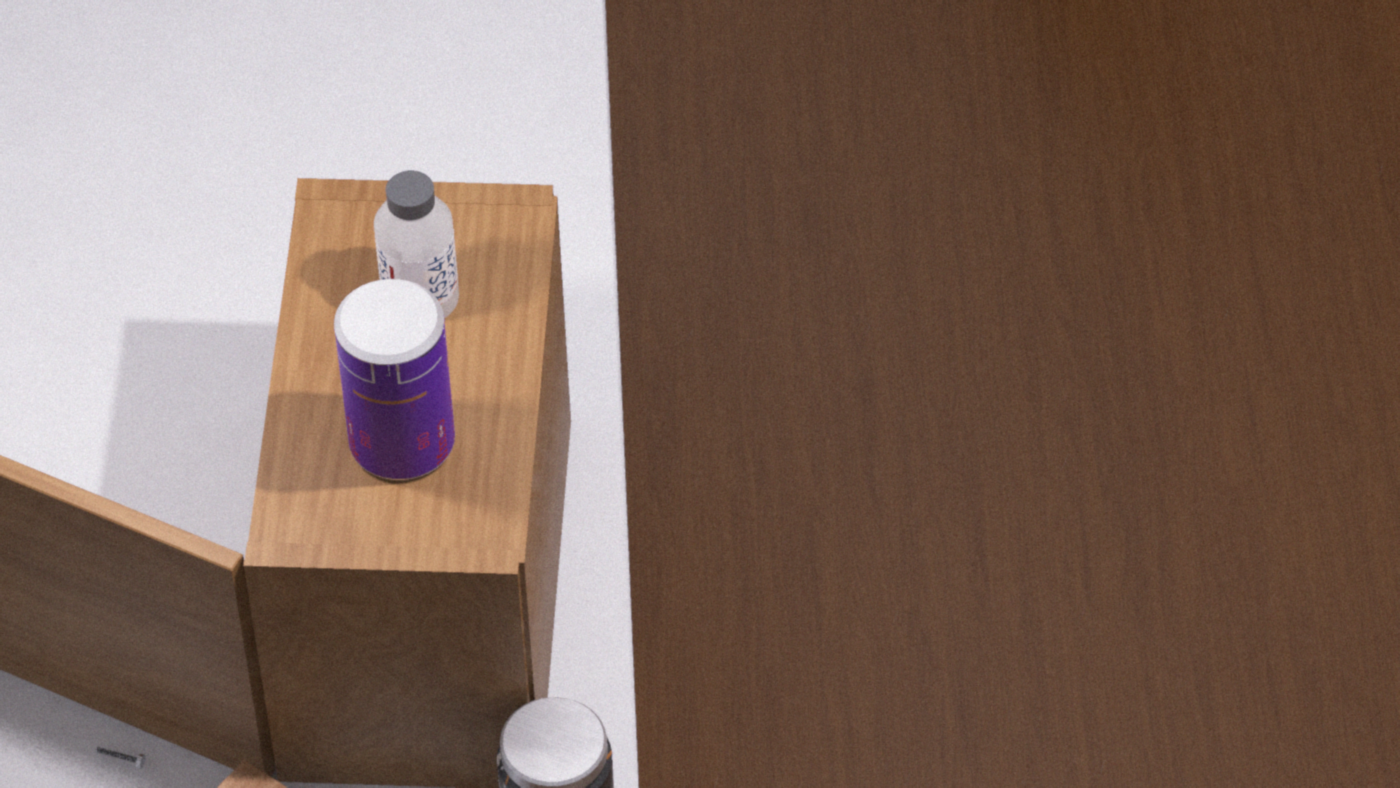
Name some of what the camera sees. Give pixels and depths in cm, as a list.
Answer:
- bolt (136, 760): 293.6 cm
- can (395, 379): 270.5 cm

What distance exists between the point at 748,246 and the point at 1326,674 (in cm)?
73.0

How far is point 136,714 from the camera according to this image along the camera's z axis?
294.5 centimetres

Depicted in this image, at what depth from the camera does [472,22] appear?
3.350m

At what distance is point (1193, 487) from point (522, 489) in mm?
1547

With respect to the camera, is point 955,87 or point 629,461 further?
point 955,87

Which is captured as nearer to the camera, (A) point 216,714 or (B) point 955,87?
(A) point 216,714

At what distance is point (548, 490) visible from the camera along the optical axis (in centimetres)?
292.4

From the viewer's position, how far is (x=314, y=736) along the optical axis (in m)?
2.891

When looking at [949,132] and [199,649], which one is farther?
[949,132]

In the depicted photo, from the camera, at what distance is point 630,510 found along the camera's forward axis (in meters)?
4.212

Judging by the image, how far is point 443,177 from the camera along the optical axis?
3256mm

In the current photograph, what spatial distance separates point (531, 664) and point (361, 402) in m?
0.216

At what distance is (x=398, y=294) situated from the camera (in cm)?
272.1

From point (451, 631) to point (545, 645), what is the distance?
15.6cm

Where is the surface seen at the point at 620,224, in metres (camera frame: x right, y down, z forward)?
(-0.078, -0.166, 4.430)

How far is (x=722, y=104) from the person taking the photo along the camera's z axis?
4526 mm

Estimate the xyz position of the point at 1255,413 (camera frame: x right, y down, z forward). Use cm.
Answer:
(52.5, 1.8, 427.2)
